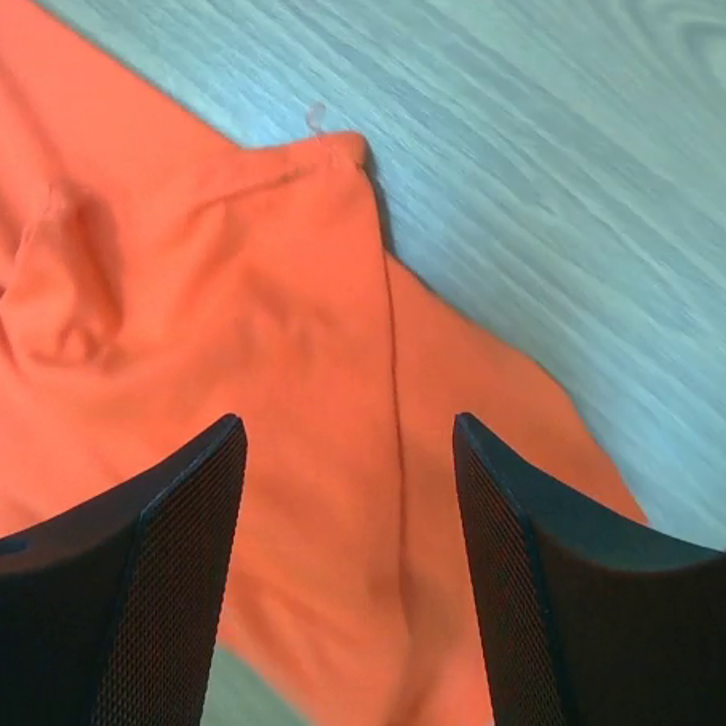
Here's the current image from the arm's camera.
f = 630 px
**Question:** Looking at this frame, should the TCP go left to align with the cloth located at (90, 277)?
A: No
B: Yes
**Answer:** B

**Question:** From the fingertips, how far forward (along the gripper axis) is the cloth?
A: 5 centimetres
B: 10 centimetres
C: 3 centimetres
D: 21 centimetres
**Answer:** B

